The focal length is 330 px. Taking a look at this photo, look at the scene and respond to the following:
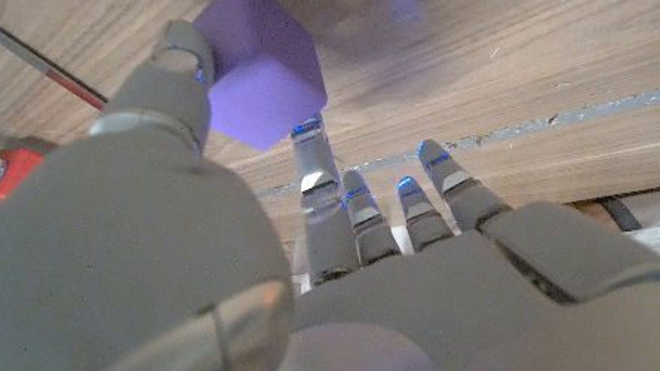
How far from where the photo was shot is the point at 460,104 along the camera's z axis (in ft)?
0.76

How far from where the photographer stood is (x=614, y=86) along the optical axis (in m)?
0.20

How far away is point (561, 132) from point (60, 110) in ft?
1.31

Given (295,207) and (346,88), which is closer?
(346,88)

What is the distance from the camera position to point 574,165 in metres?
0.32

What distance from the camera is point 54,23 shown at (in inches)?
7.70

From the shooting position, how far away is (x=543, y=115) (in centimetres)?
23.5

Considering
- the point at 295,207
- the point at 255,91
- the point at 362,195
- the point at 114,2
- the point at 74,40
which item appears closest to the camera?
the point at 255,91

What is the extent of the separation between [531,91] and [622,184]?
0.878 ft

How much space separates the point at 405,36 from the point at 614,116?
18.9 centimetres

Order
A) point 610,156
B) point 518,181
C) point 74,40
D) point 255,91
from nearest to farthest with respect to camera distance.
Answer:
point 255,91 < point 74,40 < point 610,156 < point 518,181

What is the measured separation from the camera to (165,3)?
175 mm

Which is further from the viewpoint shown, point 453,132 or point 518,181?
point 518,181

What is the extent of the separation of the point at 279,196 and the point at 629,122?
38.1 cm

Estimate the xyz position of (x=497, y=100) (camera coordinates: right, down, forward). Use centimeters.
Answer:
(12.2, -5.7, 22.4)

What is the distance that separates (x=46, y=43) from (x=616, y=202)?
0.57 metres

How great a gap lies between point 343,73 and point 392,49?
0.119 feet

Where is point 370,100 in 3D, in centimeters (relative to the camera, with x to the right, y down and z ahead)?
(3.0, -5.7, 23.7)

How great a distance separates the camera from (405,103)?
237mm

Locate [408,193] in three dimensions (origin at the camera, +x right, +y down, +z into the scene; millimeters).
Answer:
(39, 3, 158)

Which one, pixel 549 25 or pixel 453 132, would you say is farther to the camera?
pixel 453 132

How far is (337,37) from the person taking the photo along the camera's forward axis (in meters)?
0.18

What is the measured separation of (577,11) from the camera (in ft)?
0.49
